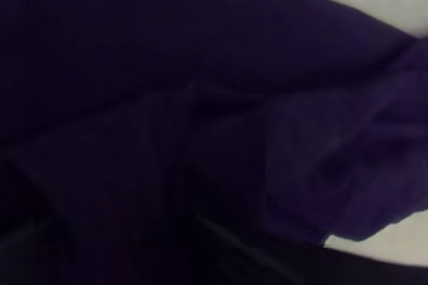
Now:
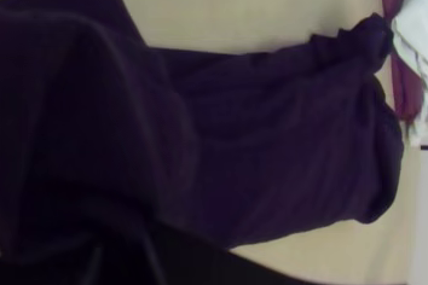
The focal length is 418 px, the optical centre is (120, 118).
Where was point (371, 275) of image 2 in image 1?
out of view
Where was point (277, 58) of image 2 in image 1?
out of view
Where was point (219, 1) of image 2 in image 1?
out of view
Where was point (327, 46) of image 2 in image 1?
out of view
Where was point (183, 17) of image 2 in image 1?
out of view
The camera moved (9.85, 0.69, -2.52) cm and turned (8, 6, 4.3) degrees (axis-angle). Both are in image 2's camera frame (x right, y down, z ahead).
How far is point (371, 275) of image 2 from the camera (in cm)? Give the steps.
Match in image 1: out of view, so can't triangulate
Depth by eye: about 53.3 cm
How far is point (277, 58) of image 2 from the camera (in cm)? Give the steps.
Match in image 1: out of view, so can't triangulate
Depth by eye: about 32.5 cm
